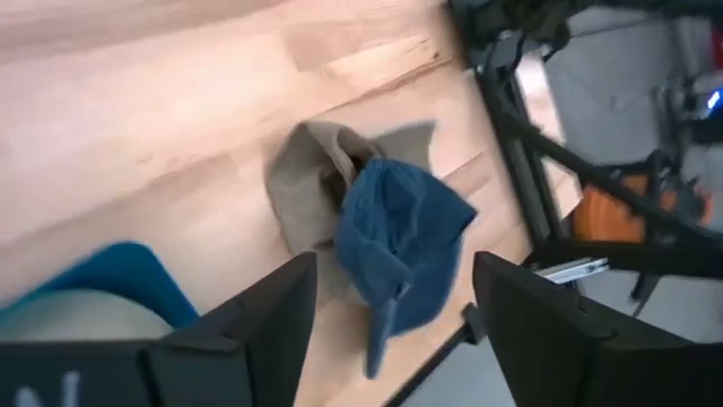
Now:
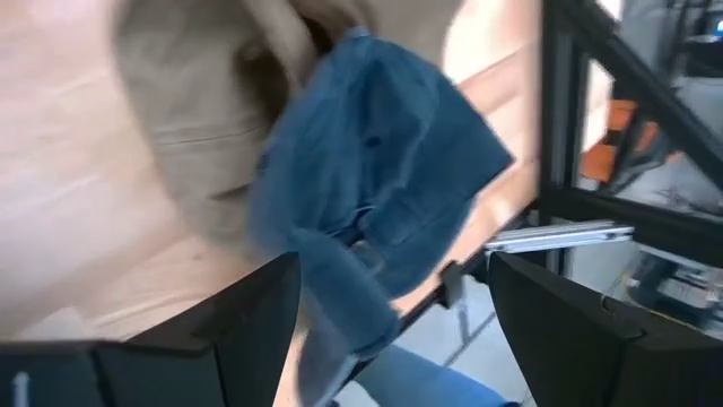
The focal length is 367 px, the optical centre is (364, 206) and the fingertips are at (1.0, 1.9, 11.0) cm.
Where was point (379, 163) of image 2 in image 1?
[397, 224]
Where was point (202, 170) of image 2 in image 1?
[307, 233]
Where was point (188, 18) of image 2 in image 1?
[299, 162]
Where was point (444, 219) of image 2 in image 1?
[443, 256]
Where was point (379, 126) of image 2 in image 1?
[394, 203]
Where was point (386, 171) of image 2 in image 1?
[403, 228]
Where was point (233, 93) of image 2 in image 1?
[319, 193]
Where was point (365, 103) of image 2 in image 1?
[384, 191]
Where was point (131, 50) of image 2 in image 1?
[275, 179]
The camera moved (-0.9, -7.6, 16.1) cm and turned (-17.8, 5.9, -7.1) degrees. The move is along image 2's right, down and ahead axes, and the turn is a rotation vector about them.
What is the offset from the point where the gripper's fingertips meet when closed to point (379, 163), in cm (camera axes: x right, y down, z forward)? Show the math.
In image 1: (397, 224)
Lens distortion: small
Without the rotation = (397, 224) rotated by (17.8, -5.9, 7.1) degrees = (364, 110)
Shift in y = 110 - 163 = -53 px
Pixels from centre = 110 - 206 = -96 px
Depth = (focal length * move down - pixels from centre * move ahead) / shift = (367 * (-7.6) - (-96) * 16.1) / (-53) = (-2789.2 - (-1545.6)) / (-53) = -1243.6 / (-53) = 23.5 cm
Right of the camera = (x - centre x) * depth / focal length = (379 - 364) * 23.5 / 367 = 1.0 cm
Down from the camera = (y - centre y) * depth / focal length = (163 - 206) * 23.5 / 367 = -2.8 cm
From the fingertips = (right, down, depth) - fingertips = (1.0, -2.8, 23.5) - (1.0, 1.9, 11.0) = (0.0, -4.7, 12.5) cm
Between the fingers? no
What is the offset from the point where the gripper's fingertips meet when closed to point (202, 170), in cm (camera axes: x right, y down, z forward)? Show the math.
In image 1: (307, 233)
Lens distortion: small
Without the rotation = (307, 233) rotated by (17.8, -5.9, 7.1) degrees = (269, 107)
Shift in x = 269 - 202 = 67 px
Pixels from centre = 269 - 364 = -95 px
Depth = (focal length * move right - pixels from centre * move ahead) / shift = (367 * (-0.9) - (-95) * 16.1) / 67 = (-330.3 - (-1529.5)) / 67 = 1199.2 / 67 = 17.9 cm
Right of the camera = (x - centre x) * depth / focal length = (202 - 364) * 17.9 / 367 = -7.9 cm
Down from the camera = (y - centre y) * depth / focal length = (170 - 206) * 17.9 / 367 = -1.8 cm
From the fingertips = (right, down, depth) - fingertips = (-7.9, -1.8, 17.9) - (1.0, 1.9, 11.0) = (-8.9, -3.7, 6.9) cm
Between the fingers? no
